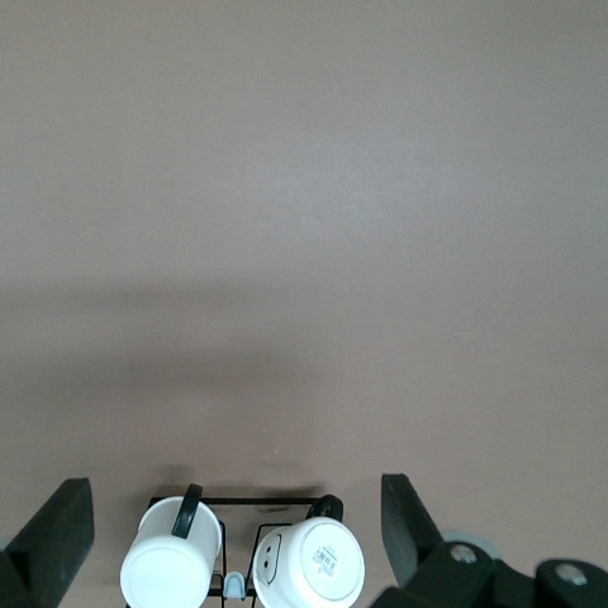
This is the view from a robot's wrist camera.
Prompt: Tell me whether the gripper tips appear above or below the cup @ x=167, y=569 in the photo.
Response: The gripper tips appear above the cup @ x=167, y=569 in the photo.

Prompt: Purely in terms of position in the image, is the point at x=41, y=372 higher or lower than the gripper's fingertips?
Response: The point at x=41, y=372 is higher in the image.

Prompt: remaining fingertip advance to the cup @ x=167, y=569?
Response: Around 27.2 centimetres to go.

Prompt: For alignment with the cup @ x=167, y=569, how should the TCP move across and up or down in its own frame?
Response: 8.3 centimetres to the left and 22.1 centimetres down, then it's aligned.

